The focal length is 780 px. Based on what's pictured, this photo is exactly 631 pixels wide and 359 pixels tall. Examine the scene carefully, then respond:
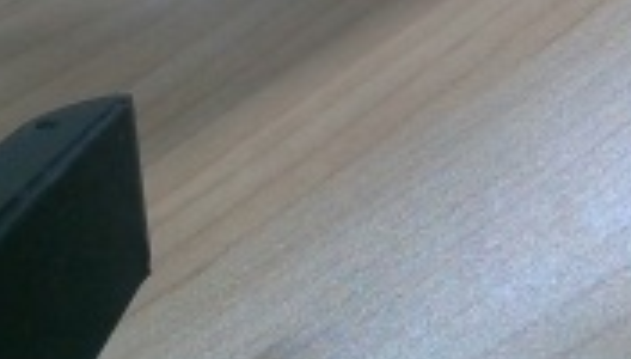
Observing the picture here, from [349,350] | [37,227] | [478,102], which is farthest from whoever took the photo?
[478,102]

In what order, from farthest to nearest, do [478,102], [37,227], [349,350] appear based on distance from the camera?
[478,102] > [349,350] > [37,227]

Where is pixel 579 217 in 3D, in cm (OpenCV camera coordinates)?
(4.4, 0.6, 12.7)

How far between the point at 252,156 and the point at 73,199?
0.211 feet

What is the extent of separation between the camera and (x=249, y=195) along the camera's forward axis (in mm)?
142

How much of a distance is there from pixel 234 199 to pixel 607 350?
0.220ft

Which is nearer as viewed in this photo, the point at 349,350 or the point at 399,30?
the point at 349,350

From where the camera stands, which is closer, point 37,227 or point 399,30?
point 37,227

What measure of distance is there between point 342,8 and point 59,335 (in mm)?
100

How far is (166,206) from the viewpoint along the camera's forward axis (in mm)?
144

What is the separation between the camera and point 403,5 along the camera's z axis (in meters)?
0.160

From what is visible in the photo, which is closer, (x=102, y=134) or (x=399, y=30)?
(x=102, y=134)

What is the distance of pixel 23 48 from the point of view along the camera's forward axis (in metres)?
0.172

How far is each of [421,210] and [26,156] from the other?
7.0cm

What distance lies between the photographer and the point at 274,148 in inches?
5.75

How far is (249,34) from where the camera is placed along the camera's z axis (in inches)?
6.42

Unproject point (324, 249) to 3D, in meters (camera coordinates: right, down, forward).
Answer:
(0.002, 0.011, 0.133)

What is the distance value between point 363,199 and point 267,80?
3.5 cm

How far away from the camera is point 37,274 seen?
0.077m

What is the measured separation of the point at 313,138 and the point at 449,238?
0.033 meters

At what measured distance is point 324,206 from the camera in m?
0.138

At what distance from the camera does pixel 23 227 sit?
0.244ft

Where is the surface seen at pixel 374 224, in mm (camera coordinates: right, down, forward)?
(10, 7, 134)
